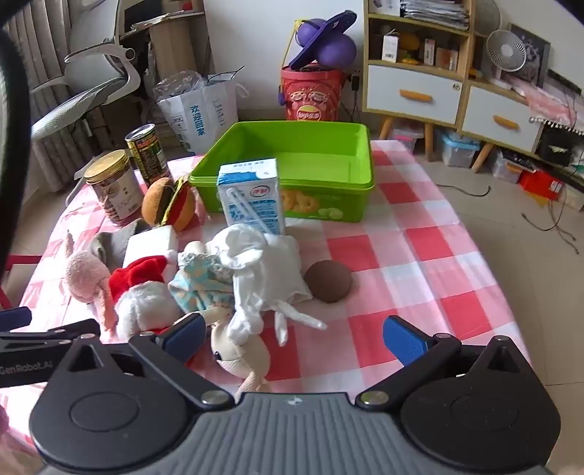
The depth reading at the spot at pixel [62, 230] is 425 millimetres.
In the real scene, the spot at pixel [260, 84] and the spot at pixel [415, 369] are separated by 1471 millimetres, point to point.
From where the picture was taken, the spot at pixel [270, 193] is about 282 millimetres away.
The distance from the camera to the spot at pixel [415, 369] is 67 millimetres.
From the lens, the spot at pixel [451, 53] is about 712 millimetres away.
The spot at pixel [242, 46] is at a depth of 1059 millimetres.
